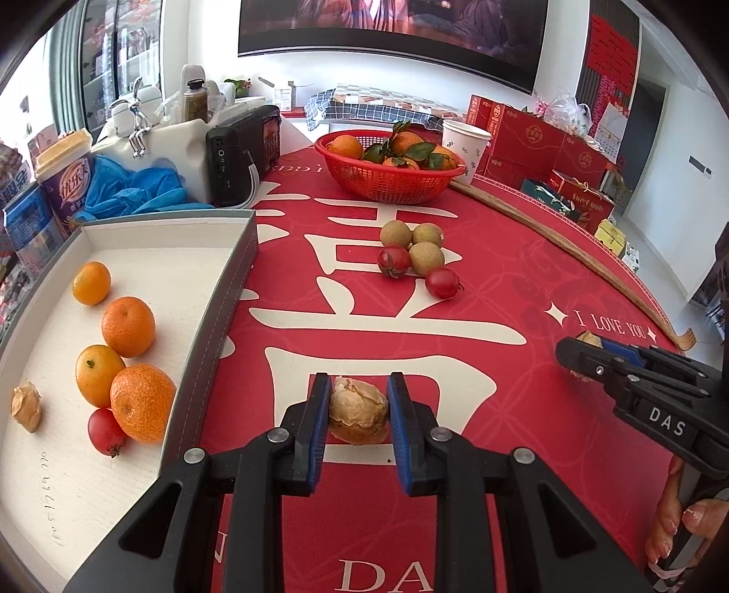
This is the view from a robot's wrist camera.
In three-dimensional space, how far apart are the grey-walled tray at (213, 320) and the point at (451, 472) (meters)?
Approximately 0.123 m

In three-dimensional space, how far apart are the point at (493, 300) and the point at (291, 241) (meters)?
Approximately 0.166 m

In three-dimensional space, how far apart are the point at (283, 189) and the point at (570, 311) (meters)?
Approximately 0.318 m

